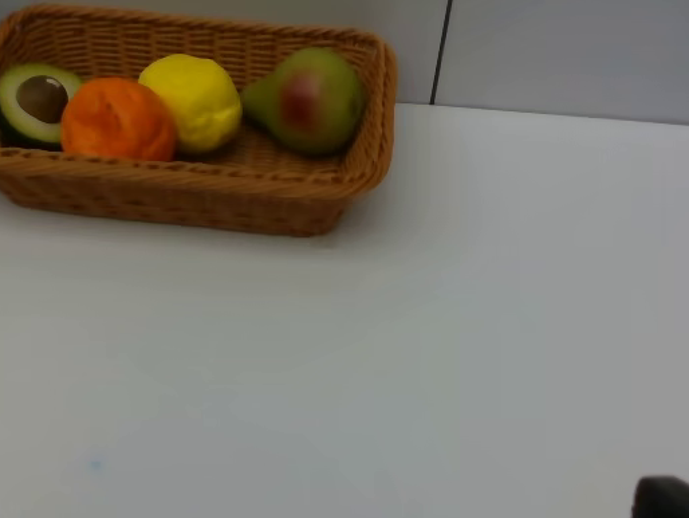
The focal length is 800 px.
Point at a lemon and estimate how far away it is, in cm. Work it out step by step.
Position in the image: (191, 102)
Edge pixels: (170, 55), (222, 146)
Span in pixels = √((222 − 170)² + (146 − 55)²) = 105 px
Real span ≈ 7.0 cm
Distance = focal length × real span / span in pixels = 800 × 7.0 / 105 = 53.3 cm
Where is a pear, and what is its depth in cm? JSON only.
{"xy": [304, 99], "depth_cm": 54.4}
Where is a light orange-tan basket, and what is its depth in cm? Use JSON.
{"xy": [181, 203], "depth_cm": 50.9}
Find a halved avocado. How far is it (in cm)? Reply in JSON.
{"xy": [36, 102], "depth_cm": 53.9}
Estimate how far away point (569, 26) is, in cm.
59.3
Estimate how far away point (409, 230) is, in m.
0.542
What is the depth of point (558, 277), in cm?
51.0
